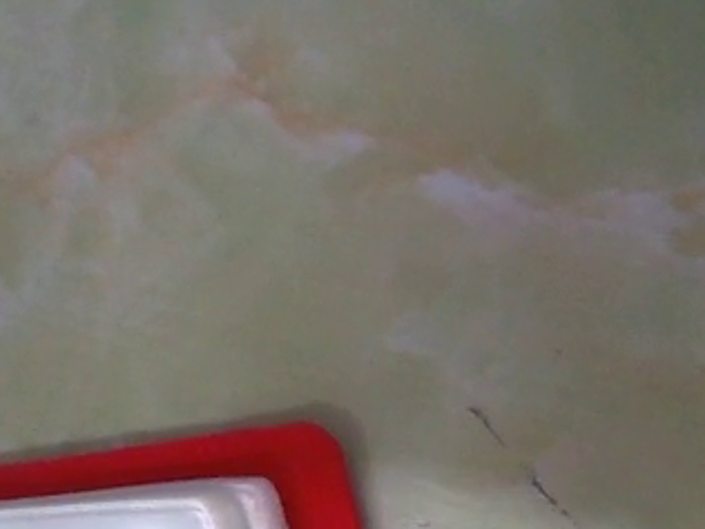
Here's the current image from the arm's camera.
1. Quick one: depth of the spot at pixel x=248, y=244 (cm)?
13.5 cm
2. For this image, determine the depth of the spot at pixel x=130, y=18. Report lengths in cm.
14.1 cm
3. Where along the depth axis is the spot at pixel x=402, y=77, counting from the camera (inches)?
4.8 in
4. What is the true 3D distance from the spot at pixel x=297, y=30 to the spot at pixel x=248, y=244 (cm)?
3.2 cm
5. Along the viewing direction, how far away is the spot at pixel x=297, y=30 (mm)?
129 mm
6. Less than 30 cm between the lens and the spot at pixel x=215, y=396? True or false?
true
